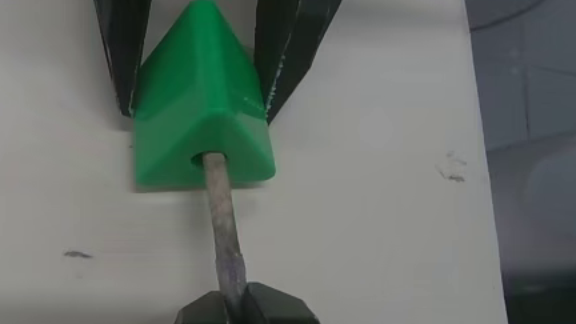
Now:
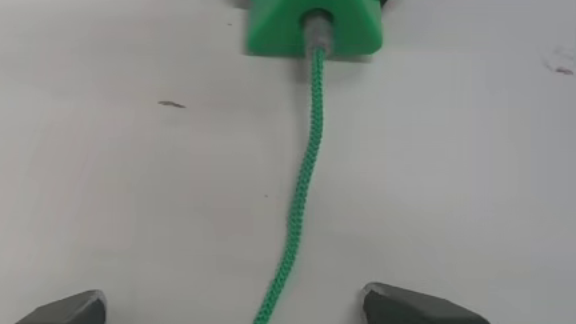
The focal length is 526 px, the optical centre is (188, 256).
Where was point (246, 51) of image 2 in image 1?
[136, 187]
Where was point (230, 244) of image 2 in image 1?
out of view
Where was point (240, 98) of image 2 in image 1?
[135, 241]
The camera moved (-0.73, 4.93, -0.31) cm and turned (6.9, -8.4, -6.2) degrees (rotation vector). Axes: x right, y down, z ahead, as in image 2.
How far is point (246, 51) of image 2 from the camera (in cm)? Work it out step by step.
In image 1: (136, 187)
Lens distortion: small
Without the rotation = (136, 187) rotated by (-6.9, 8.4, 6.2) degrees = (218, 250)
Parallax in y = 250 − 51 = 199 px
Pixels from centre = 250 − 256 = -6 px
Depth = (focal length × move down − pixels from centre × move ahead) ÷ parallax = (526 × 4.93 − (-6) × (-0.31)) ÷ 199 = (2593.18 − 1.86) ÷ 199 = 2591.32 ÷ 199 = 13.0 cm
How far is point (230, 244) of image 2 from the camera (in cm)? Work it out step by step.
In image 1: out of view, so can't triangulate
Depth by eye ≈ 11.0 cm
